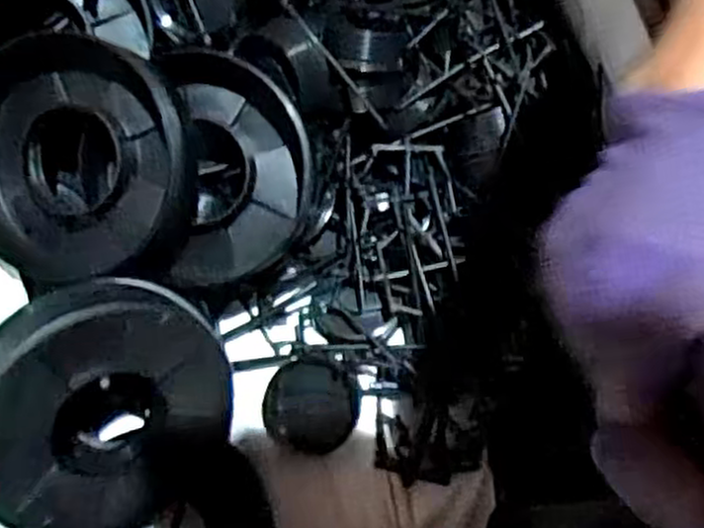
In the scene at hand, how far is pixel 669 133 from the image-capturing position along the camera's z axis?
26.0 cm

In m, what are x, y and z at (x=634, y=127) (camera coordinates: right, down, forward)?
(0.100, -0.049, 0.273)

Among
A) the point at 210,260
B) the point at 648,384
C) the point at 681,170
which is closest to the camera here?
the point at 681,170

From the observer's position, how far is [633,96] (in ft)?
0.901

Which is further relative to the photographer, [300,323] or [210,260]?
[300,323]

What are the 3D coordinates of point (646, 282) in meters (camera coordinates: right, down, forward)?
(0.100, 0.006, 0.261)

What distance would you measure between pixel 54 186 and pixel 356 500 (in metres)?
0.294

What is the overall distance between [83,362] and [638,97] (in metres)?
0.322

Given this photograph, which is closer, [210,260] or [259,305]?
[210,260]

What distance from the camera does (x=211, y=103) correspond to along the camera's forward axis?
0.543 metres

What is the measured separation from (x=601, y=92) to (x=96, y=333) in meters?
0.377

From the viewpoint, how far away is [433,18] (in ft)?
1.886

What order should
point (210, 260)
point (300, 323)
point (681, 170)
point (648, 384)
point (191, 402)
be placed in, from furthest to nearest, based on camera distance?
point (300, 323), point (210, 260), point (191, 402), point (648, 384), point (681, 170)

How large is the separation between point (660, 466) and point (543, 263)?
0.086m

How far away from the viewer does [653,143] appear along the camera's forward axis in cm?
26.4

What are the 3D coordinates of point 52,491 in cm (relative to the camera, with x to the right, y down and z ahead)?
(-17.0, 13.0, 45.5)

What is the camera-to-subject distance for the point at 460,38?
0.571 metres

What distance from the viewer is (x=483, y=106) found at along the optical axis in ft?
1.886

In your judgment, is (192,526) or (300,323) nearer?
(192,526)

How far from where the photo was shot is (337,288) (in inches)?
23.24

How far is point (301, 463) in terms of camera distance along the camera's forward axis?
1.844 feet

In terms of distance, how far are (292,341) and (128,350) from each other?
167mm

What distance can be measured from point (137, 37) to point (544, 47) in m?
0.297
